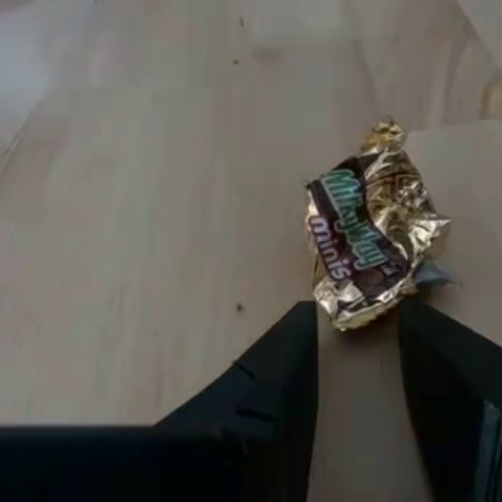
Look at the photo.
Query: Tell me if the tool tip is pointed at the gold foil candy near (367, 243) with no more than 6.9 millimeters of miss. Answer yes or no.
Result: no
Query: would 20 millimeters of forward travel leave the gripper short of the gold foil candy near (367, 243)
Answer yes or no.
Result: no
